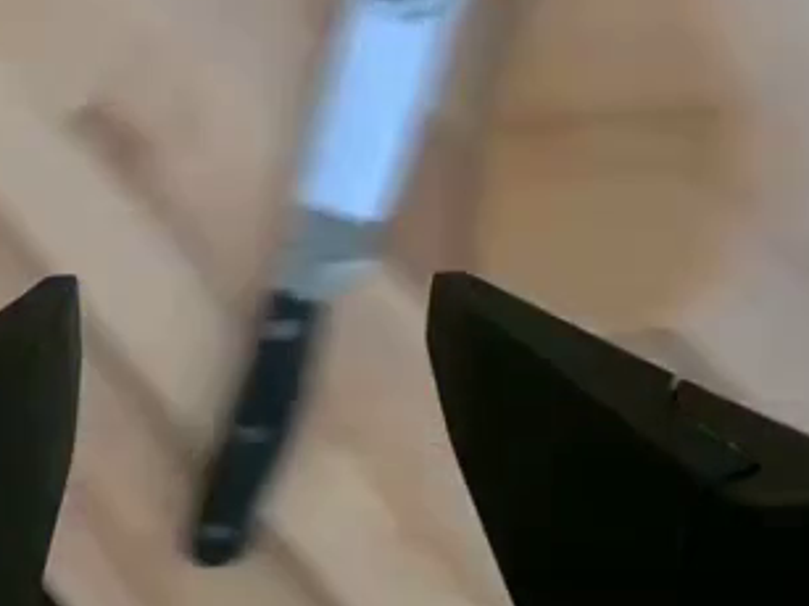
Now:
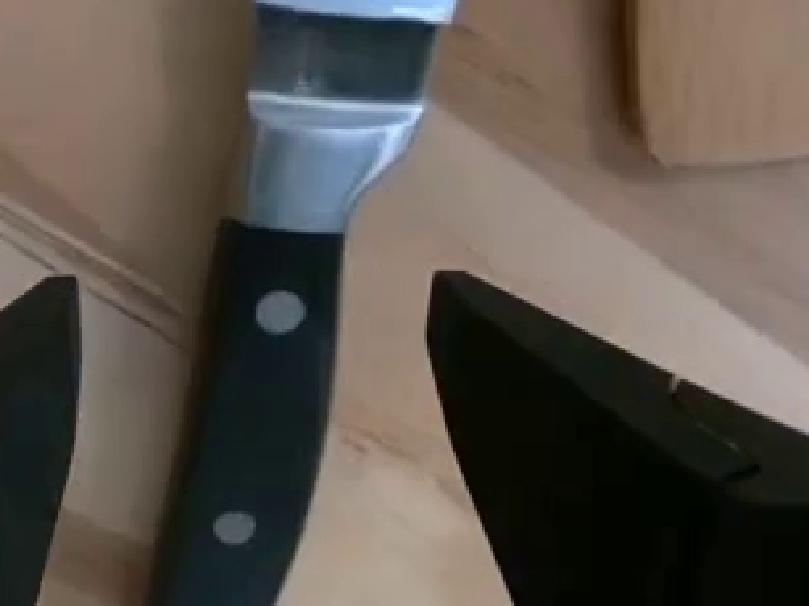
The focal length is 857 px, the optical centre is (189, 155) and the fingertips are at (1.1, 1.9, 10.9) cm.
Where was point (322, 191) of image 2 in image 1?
[312, 283]
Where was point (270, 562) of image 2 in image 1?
[265, 454]
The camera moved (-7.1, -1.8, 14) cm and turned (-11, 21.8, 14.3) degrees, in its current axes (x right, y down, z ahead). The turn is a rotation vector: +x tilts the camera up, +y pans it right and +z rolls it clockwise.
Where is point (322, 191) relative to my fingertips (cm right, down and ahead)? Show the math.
Same point in image 1: (312, 283)
Lens distortion: small
Without the rotation = (312, 283) rotated by (11, -21.8, -14.3) degrees = (-9, 125)
Parallax in x = -9 - 322 = -331 px
Pixels from centre = -9 - 189 = -198 px
Depth = (focal length × move right - pixels from centre × move ahead) / parallax = (857 × (-7.1) - (-198) × 14) / (-331) = (-6084.7 - (-2772)) / (-331) = -3312.7 / (-331) = 10.0 cm
Right of the camera = (x - centre x) × depth / focal length = (322 - 189) × 10.0 / 857 = 1.6 cm
Down from the camera = (y - centre y) × depth / focal length = (191 - 155) × 10.0 / 857 = 0.4 cm
Offset = (right, down, depth) - fingertips = (1.6, 0.4, 10.0) - (1.1, 1.9, 10.9) = (0.5, -1.5, -0.9) cm
Would closing now pinch that exact spot? maybe
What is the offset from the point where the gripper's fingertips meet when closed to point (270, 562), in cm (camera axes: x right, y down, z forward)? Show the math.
Same point in image 1: (265, 454)
Lens distortion: small
Without the rotation = (265, 454) rotated by (11, -21.8, -14.3) degrees = (-11, 297)
Parallax in x = -11 - 270 = -281 px
Pixels from centre = -11 - 189 = -200 px
Depth = (focal length × move right - pixels from centre × move ahead) / parallax = (857 × (-7.1) - (-200) × 14) / (-281) = (-6084.7 - (-2800)) / (-281) = -3284.7 / (-281) = 11.7 cm
Right of the camera = (x - centre x) × depth / focal length = (270 - 189) × 11.7 / 857 = 1.1 cm
Down from the camera = (y - centre y) × depth / focal length = (562 - 155) × 11.7 / 857 = 5.6 cm
Offset = (right, down, depth) - fingertips = (1.1, 5.6, 11.7) - (1.1, 1.9, 10.9) = (0.0, 3.7, 0.8) cm
Would closing now pinch that exact spot? no
